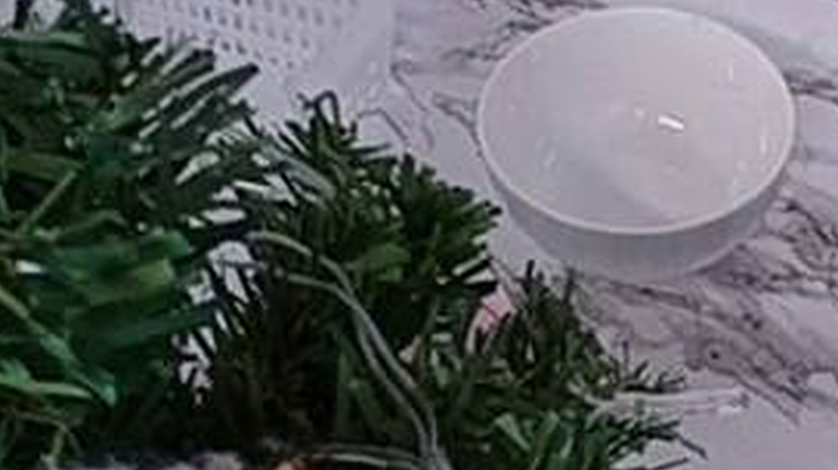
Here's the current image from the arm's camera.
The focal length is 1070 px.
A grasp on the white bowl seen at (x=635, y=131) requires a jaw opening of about 4.5 in.
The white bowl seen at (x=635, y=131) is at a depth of 16.6 in.
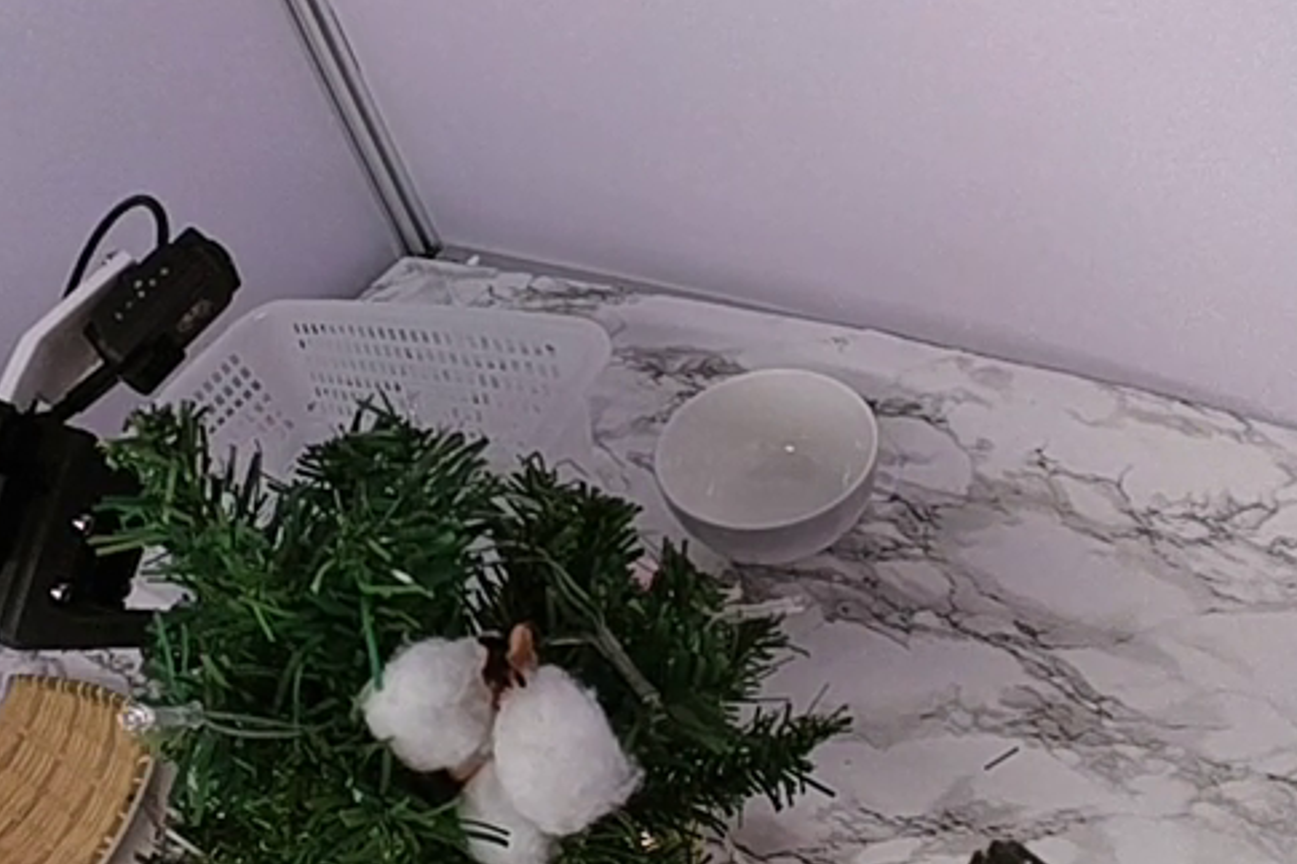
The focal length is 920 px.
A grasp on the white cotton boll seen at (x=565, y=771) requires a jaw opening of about 1.0 in.
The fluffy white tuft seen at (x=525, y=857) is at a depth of 7.1 in.
